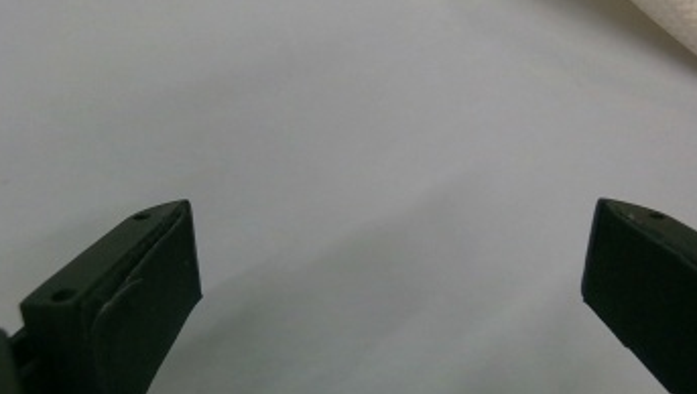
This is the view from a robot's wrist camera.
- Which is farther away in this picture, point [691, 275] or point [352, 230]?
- Point [352, 230].
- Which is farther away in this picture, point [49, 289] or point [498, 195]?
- Point [498, 195].
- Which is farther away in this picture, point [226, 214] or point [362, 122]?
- Point [362, 122].
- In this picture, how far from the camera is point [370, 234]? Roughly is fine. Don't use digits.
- Six inches.
